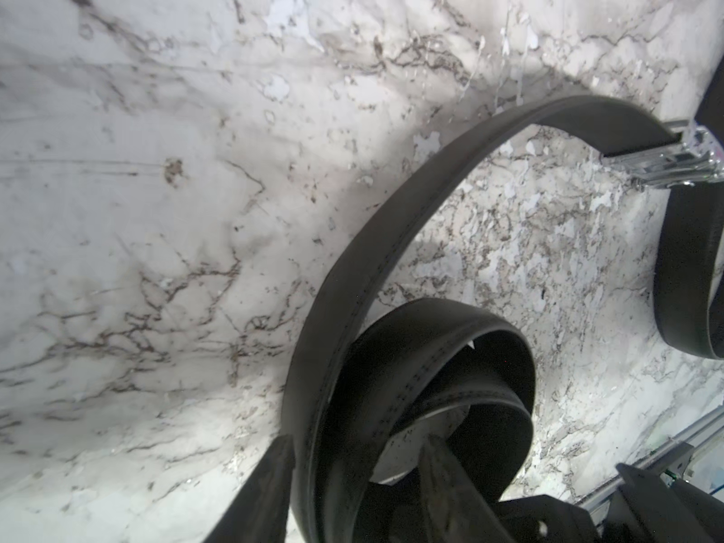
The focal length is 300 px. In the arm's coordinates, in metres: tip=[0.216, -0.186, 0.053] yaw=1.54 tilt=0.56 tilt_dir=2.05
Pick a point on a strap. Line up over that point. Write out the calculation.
Strap: pixel (687, 331)
Going straight down, the gripper lands at: (351, 449)
Error right in the image ≈ 0.351 m
Error up in the image ≈ -0.033 m (measured parallel to the ground, though from here the point appears above the landing spot)
Image right, in the arm's axes = (cos(yaw), sin(yaw)) = (cos(1.54), sin(1.54)) = (0.031, 1.000)
Image up, in the arm's axes = (-sin(yaw), cos(yaw)) = (-1.000, 0.031)
Move = error right × image right + error up × image up = 0.351 × (0.031, 1.000) + (-0.033) × (-1.000, 0.031) = (0.044, 0.350) m
New position = tip + move = (0.216, -0.186) + (0.044, 0.350) = (0.260, 0.164) m
Distance to move = √(0.044² + 0.350²) = 0.353 m
Lined up to begin with (within 0.02 m)? 0.353 ≥ 0.02, so no
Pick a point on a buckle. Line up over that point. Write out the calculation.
Buckle: pixel (687, 163)
Going straight down, the gripper lands at: (351, 449)
Error right in the image ≈ 0.234 m
Error up in the image ≈ 0.094 m
Image right, in the arm's axes = (cos(yaw), sin(yaw)) = (cos(1.54), sin(1.54)) = (0.031, 1.000)
Image up, in the arm's axes = (-sin(yaw), cos(yaw)) = (-1.000, 0.031)
Move = error right × image right + error up × image up = 0.234 × (0.031, 1.000) + 0.094 × (-1.000, 0.031) = (-0.087, 0.237) m
New position = tip + move = (0.216, -0.186) + (-0.087, 0.237) = (0.129, 0.051) m
Distance to move = √((-0.087)² + 0.237²) = 0.252 m
Lined up to begin with (within 0.02 m)? 0.252 ≥ 0.02, so no
